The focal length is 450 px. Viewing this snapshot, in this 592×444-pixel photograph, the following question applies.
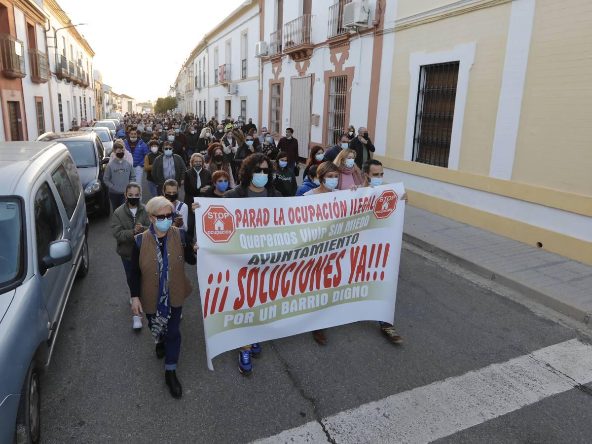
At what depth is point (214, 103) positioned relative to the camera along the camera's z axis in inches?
1221

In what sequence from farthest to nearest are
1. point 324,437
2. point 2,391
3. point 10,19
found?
point 10,19 → point 324,437 → point 2,391

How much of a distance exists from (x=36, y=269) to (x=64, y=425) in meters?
1.11

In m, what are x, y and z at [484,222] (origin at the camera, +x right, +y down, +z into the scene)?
(3.45, 0.01, 8.48)

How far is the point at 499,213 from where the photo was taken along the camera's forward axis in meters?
8.20

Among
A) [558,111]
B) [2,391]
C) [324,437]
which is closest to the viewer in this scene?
[2,391]

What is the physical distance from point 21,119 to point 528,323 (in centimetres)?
1781

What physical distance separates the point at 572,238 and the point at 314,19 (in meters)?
11.5

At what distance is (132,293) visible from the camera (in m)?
3.47

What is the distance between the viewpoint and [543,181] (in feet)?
24.2

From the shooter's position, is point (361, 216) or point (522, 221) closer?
point (361, 216)

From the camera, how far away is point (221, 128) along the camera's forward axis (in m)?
16.1

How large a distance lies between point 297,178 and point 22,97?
11.2 meters

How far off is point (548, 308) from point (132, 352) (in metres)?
4.69

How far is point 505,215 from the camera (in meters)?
8.09

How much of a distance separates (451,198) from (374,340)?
570 cm

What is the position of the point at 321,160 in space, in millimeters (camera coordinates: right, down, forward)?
(509, -1227, 9039)

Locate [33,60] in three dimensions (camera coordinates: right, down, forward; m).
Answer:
(-10.95, -6.73, 18.13)

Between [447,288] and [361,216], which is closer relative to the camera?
[361,216]

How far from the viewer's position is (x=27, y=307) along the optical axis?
9.28 ft

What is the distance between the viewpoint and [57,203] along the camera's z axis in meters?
4.28

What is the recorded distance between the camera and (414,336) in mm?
4591

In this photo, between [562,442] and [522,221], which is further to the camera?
[522,221]
